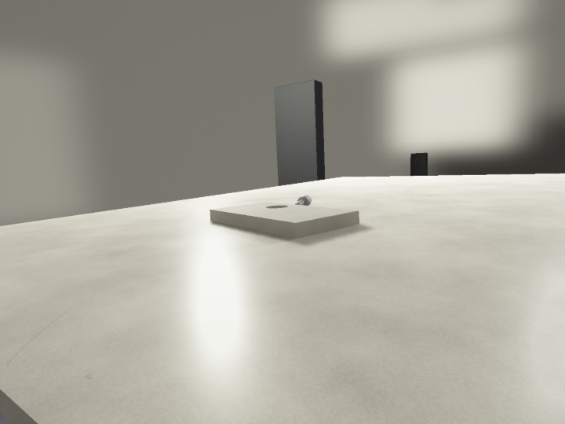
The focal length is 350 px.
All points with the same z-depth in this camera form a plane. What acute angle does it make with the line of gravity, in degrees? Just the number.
8

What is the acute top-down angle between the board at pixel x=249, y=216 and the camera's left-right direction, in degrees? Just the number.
51

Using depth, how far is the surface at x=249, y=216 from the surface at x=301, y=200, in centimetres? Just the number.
10.7

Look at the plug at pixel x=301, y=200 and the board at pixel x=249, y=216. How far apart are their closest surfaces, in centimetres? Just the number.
1.2

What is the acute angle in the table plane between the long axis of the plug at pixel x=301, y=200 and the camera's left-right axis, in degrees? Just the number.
76

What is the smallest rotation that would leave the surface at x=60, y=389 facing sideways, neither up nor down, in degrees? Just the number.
90

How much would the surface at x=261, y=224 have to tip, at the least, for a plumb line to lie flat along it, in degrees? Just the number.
0

